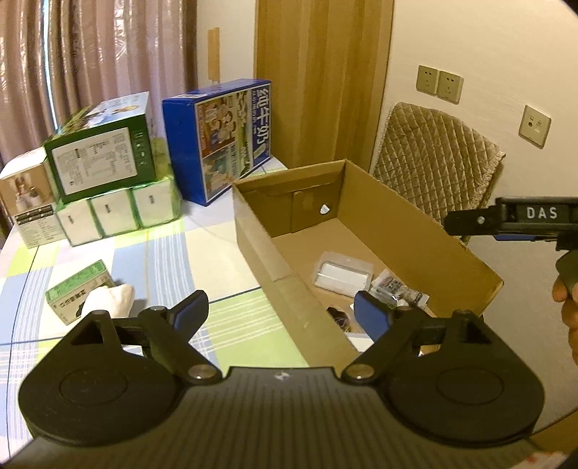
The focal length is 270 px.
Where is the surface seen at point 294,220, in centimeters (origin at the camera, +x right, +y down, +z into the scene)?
(2.1, -1.7, 48.1)

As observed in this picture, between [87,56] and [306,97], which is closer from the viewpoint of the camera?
[306,97]

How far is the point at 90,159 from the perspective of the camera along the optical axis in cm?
36.7

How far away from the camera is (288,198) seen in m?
0.445

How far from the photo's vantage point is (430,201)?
0.740 m

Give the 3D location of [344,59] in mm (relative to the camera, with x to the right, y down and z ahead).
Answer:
(192, -531, 706)

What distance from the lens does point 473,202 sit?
0.600 m

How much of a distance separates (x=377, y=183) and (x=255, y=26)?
20.31 inches

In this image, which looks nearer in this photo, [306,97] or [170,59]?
[306,97]

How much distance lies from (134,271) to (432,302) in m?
0.481

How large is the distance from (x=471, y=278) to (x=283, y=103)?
0.648 m

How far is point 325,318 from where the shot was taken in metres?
0.218

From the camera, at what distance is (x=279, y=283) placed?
30.4cm

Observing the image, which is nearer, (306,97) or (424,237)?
(424,237)

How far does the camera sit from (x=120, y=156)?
1.288 feet

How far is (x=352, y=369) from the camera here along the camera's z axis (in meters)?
0.061

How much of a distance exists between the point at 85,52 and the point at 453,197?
64.94 inches
